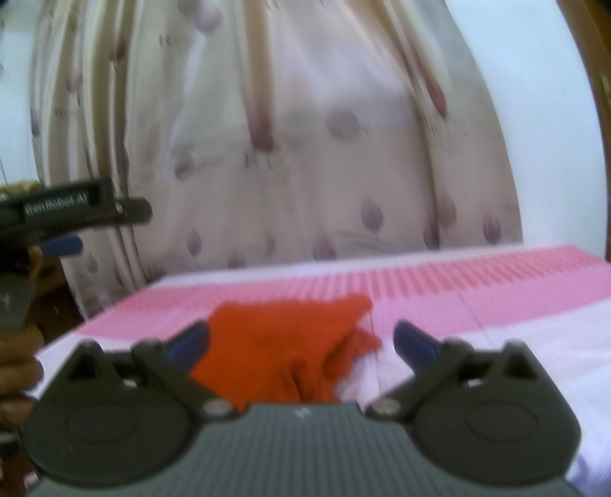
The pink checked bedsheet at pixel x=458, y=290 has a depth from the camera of 42 centimeters.
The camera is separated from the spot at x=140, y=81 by 64 centimeters.
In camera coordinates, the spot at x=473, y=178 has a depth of 57 centimeters.
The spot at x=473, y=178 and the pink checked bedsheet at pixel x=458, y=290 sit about 31 centimeters from each other.
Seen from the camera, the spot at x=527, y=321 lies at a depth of 28 centimeters.
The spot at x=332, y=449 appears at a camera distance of 4 centimeters.
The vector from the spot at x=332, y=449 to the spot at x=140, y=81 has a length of 94 centimeters.
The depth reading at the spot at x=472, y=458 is 3 centimeters.
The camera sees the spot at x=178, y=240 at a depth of 81 centimeters.
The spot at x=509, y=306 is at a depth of 34 centimeters.
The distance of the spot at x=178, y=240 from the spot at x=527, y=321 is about 87 centimeters.
